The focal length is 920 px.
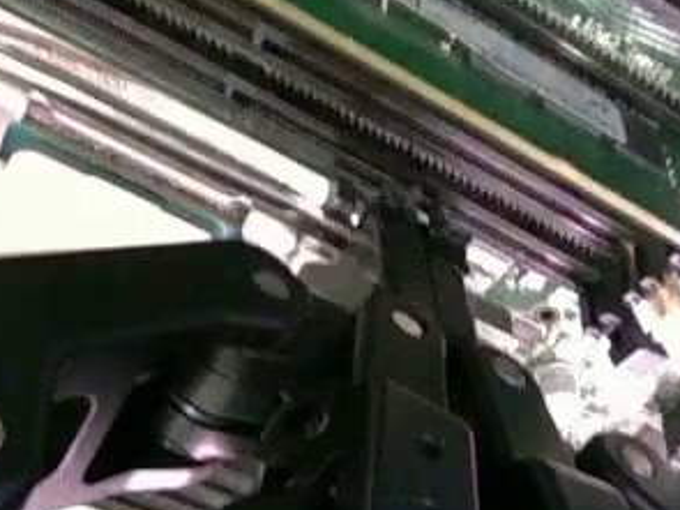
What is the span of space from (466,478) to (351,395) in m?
0.02

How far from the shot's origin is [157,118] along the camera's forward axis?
0.15 meters

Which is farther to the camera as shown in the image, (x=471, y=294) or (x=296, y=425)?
(x=471, y=294)

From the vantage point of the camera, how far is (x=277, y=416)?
0.11 metres

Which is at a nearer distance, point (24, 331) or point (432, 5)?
point (24, 331)

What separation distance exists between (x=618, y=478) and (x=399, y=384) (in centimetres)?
3.3

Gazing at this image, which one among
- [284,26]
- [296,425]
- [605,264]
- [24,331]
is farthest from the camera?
[605,264]

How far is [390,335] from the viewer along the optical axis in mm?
113

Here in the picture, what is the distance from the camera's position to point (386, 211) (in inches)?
5.80

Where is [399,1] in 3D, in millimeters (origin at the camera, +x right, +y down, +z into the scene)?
(7, -31, 113)

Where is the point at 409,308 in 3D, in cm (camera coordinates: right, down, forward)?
(0.9, 0.7, 12.3)

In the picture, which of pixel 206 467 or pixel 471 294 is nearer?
pixel 206 467

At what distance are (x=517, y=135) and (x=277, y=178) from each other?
5.5cm

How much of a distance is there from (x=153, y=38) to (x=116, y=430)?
0.205ft

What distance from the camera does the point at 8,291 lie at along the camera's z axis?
0.09 m

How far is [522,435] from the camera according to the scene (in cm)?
10.8

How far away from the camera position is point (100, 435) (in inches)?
3.83

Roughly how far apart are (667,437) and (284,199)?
9.3 cm

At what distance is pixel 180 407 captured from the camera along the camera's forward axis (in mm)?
106

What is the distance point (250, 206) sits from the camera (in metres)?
0.16

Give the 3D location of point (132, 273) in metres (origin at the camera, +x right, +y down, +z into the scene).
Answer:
(-0.023, 0.002, 0.102)

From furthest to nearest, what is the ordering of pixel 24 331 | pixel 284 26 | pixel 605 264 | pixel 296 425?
1. pixel 605 264
2. pixel 284 26
3. pixel 296 425
4. pixel 24 331

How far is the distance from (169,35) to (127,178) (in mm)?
27
